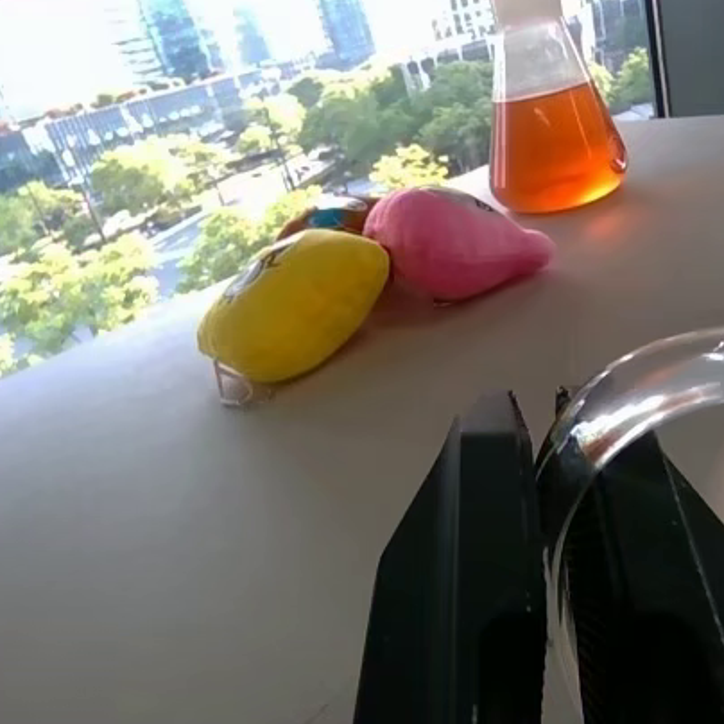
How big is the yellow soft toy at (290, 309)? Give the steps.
Real size ≈ 8.5 cm
Edge pixels: (232, 368), (361, 238)
Size in the image = √((361 − 232)² + (368 − 238)²) = 183 px
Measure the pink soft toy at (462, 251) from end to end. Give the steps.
Real size ≈ 7.9 cm
Edge pixels: (376, 206), (512, 278)
Size in the image = √((512 − 376)² + (278 − 206)²) = 154 px
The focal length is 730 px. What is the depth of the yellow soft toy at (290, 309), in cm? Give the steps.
Distance from the camera = focal length × real size / size in the image = 730 × 8.5 / 183 = 33.9 cm
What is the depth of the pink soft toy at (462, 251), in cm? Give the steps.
Distance from the camera = focal length × real size / size in the image = 730 × 7.9 / 154 = 37.4 cm
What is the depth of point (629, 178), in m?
0.495
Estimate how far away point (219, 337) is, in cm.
33.3
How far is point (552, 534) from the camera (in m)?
0.077
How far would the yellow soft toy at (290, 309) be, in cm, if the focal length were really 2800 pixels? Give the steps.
Distance from the camera = focal length × real size / size in the image = 2800 × 8.5 / 183 = 130.1 cm
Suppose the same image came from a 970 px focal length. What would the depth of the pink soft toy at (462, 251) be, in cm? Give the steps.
Distance from the camera = focal length × real size / size in the image = 970 × 7.9 / 154 = 49.8 cm
